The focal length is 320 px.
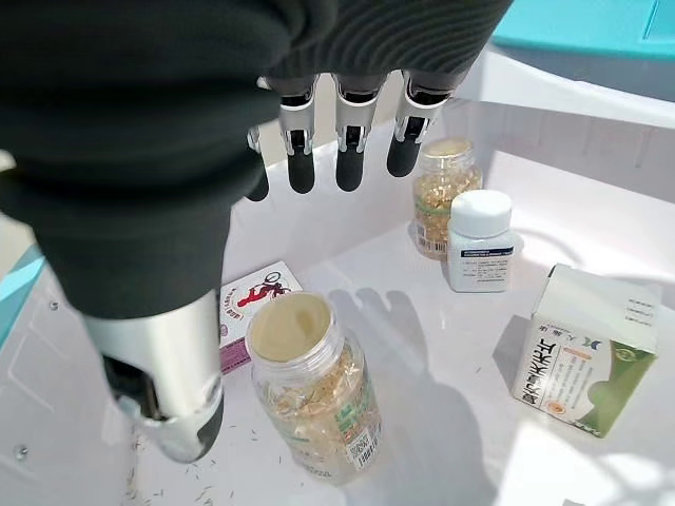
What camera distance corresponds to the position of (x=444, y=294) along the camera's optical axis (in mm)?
257

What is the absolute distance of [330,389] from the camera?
0.459 ft

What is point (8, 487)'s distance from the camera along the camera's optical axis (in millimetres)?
126

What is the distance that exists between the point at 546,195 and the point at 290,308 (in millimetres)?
227

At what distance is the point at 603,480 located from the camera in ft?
0.485

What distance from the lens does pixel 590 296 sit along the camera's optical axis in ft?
0.491

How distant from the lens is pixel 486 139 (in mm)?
291

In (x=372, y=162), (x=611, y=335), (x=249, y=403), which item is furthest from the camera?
(x=372, y=162)

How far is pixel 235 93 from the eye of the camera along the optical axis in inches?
1.87

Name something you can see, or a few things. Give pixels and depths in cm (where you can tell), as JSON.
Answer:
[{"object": "cream cap", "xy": [290, 326]}, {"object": "white cap", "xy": [481, 211], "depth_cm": 22.5}]

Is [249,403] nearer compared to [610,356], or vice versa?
[610,356]

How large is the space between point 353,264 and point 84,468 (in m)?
0.227

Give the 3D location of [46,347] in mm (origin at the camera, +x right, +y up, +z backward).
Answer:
(-152, -49, -171)

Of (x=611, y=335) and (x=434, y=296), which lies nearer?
(x=611, y=335)

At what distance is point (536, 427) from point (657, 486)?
5.0cm

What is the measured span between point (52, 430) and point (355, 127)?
0.665ft

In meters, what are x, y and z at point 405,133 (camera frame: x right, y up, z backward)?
(0.026, 0.043, -0.113)

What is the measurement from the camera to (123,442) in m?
0.210
